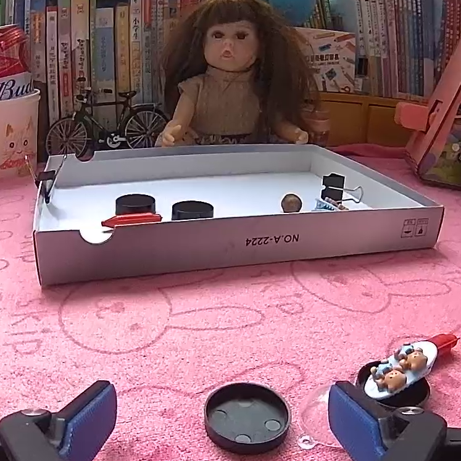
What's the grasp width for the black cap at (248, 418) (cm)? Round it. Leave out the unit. 3
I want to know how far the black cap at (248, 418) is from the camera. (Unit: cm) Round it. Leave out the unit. 18
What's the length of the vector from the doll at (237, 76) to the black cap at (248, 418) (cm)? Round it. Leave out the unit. 46
